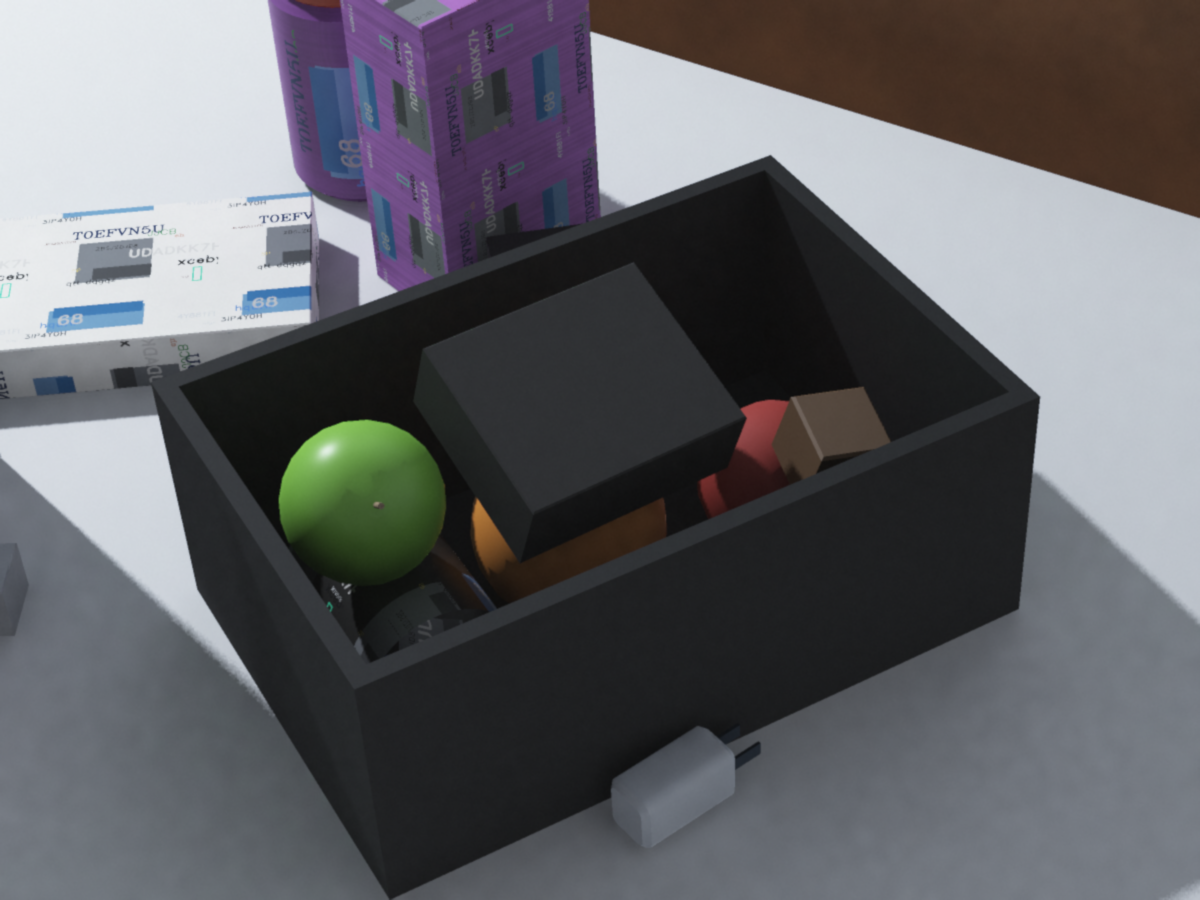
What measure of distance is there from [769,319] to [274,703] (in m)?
0.303

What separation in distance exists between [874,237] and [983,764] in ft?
1.172

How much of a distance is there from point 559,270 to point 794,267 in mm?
112

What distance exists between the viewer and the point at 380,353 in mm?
1015

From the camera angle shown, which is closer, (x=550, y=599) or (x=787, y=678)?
(x=550, y=599)

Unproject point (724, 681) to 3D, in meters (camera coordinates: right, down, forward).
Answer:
(0.050, 0.092, 0.946)

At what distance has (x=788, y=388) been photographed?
3.697 ft

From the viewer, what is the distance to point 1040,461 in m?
1.090

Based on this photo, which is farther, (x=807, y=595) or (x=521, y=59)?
(x=521, y=59)

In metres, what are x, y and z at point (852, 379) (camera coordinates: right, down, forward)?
(0.113, -0.032, 1.063)

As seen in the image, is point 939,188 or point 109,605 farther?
point 939,188

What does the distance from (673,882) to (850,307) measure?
0.272 m

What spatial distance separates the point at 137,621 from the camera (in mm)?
1040

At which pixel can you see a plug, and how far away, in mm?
(677,784), 922 mm

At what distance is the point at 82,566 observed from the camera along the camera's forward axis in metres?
1.067

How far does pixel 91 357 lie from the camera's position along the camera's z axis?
3.758 ft

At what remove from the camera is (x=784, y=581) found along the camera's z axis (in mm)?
928

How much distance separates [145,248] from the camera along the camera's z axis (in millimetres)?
1195
